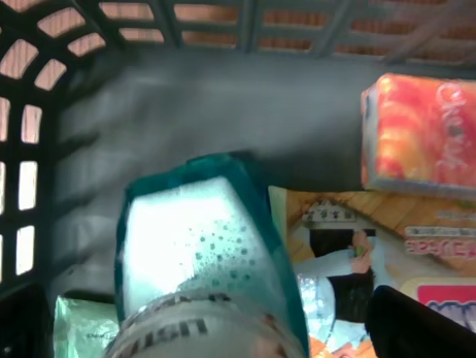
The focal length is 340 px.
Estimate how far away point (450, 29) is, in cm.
12.9
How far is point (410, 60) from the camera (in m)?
0.16
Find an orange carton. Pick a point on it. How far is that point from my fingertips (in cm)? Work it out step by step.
Where the fingertips would meet: at (201, 304), depth ≈ 9.5 cm
Orange carton: at (448, 127), depth ≈ 15.1 cm
Ahead = object depth - fingertip depth = 15.1 - 9.5 = 5.6 cm
Right of the fingertips ≈ 11.2 cm
Down from the fingertips ≈ -6.0 cm
Distance = √(ahead² + right² + down²) = √(5.6² + 11.2² + (-6.0)²) = 13.9 cm
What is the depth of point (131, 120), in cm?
19.3
